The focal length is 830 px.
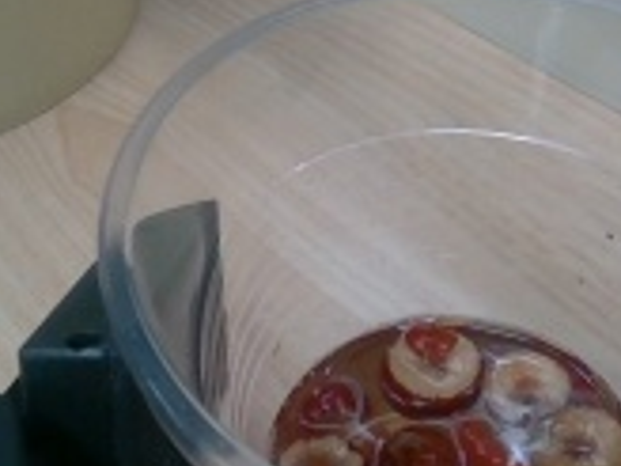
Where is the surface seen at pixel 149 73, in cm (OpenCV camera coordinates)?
(-4.7, -4.7, 24.9)

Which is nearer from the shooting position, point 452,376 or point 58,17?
point 452,376

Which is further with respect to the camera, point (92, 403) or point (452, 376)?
point (452, 376)

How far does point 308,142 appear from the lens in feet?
0.408

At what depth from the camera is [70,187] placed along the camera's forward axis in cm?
21.8

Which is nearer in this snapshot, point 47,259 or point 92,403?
point 92,403

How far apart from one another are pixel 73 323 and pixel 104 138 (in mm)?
160

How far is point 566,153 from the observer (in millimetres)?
128

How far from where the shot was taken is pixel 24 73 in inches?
8.98

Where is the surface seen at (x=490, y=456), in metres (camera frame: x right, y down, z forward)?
(0.021, 0.026, 0.095)

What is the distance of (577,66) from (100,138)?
5.86 inches

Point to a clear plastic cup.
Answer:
(497,130)

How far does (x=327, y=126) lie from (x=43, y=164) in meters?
0.124

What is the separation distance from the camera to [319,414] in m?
0.107

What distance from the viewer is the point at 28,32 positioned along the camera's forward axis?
222 mm

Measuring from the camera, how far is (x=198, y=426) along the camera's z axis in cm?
6.5

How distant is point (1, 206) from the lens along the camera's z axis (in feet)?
0.705
